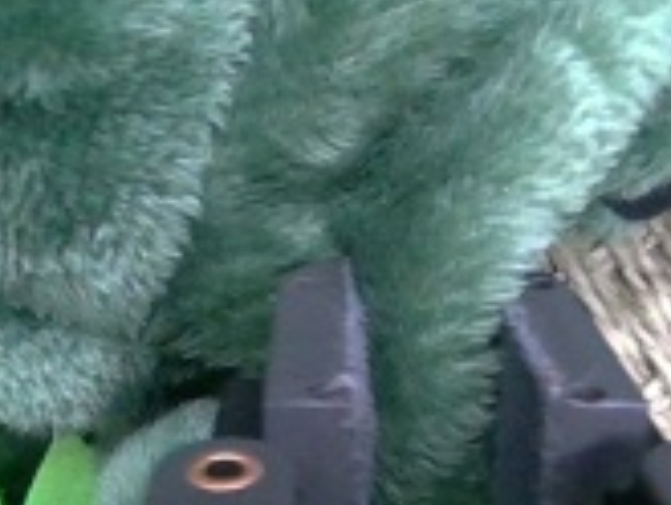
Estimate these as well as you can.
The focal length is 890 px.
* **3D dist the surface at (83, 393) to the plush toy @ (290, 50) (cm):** 4.8
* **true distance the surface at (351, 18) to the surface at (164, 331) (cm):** 4.4
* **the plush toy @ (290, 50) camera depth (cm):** 9.6
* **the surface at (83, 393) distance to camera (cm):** 10.6
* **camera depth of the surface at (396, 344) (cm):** 9.7
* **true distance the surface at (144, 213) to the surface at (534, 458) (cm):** 4.8
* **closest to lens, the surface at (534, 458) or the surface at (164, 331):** surface at (534, 458)
